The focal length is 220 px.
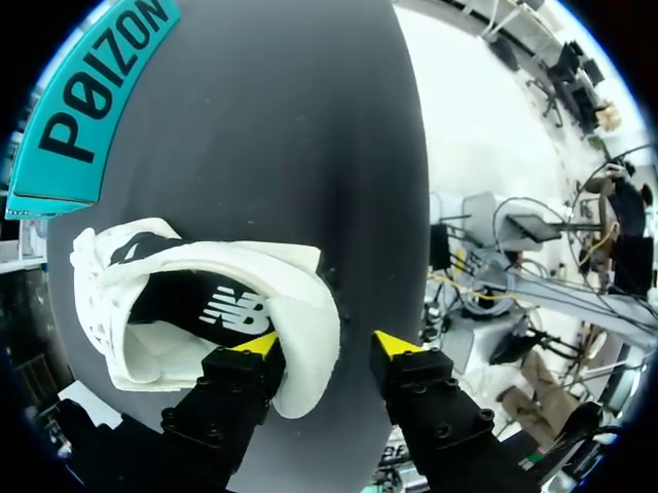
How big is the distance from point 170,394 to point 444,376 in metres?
0.30

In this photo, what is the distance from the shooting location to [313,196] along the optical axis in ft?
0.57

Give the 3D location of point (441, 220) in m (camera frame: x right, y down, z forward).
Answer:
(0.485, -0.139, 0.849)

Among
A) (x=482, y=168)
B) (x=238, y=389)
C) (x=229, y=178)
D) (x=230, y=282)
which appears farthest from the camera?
(x=482, y=168)

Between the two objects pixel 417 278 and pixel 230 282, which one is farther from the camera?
pixel 417 278

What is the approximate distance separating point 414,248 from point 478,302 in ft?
2.90

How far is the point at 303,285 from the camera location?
0.09 m

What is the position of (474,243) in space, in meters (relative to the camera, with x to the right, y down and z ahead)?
(0.607, -0.035, 0.767)

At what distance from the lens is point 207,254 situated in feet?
0.30

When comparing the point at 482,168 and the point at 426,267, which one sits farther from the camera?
the point at 482,168

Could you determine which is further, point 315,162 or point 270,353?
point 315,162

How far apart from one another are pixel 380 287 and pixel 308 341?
0.11 metres

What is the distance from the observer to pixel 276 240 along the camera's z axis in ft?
0.57

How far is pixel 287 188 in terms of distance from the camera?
0.17 meters

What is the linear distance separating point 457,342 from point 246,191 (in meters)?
0.98

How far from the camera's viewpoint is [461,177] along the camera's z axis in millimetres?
993

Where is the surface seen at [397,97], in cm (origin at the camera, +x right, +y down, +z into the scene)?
(7.0, -16.0, 17.4)

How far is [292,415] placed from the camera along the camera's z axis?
0.09 metres

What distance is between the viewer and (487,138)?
3.287ft

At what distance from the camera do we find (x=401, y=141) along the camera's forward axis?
0.580 feet

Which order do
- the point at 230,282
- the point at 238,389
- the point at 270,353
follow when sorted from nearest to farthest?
1. the point at 238,389
2. the point at 270,353
3. the point at 230,282

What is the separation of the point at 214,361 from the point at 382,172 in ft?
0.59

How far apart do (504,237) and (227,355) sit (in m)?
0.92
